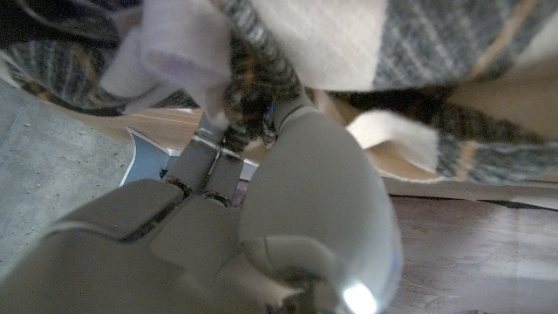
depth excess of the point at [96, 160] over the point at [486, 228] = 0.128 m
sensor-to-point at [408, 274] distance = 0.319 m
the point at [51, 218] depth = 0.381 m
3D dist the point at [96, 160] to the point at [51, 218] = 0.132 m
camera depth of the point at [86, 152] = 0.431 m
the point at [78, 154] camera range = 0.416 m
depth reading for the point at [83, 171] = 0.430 m
